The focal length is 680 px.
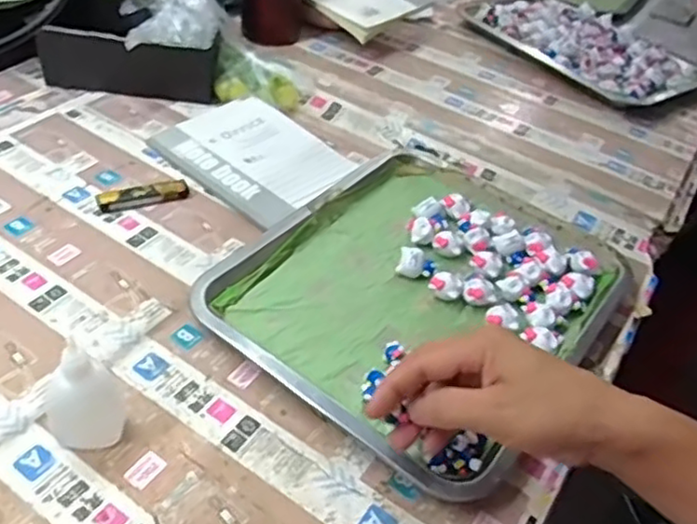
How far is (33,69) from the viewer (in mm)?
733

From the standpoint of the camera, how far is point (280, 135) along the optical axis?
2.298ft

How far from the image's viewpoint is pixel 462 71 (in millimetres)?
804

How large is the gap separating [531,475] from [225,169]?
0.384 metres

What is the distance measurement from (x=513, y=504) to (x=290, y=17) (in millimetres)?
604

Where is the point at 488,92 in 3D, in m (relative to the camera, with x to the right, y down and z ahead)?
(0.161, -0.195, 0.775)

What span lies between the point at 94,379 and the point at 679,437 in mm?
325

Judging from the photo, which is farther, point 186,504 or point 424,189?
point 424,189

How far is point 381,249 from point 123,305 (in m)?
0.221

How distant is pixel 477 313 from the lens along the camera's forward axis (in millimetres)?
549

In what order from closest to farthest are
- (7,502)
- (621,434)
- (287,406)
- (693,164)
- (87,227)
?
1. (621,434)
2. (7,502)
3. (287,406)
4. (87,227)
5. (693,164)

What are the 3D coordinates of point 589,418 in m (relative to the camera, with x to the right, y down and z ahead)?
(0.125, 0.081, 0.354)

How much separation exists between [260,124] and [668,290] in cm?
76.6

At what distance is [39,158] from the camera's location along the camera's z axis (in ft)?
2.076

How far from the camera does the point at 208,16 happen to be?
2.310ft

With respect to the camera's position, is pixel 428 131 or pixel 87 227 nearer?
pixel 87 227

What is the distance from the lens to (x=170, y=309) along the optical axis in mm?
521

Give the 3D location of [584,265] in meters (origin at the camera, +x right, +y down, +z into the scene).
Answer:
(0.201, 0.003, 0.578)

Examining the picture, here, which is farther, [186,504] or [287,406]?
[287,406]

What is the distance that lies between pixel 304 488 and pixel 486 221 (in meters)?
0.297

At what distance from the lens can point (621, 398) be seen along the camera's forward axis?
14.38 inches

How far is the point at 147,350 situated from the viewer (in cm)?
49.0

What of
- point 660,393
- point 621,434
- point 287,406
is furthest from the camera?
point 660,393
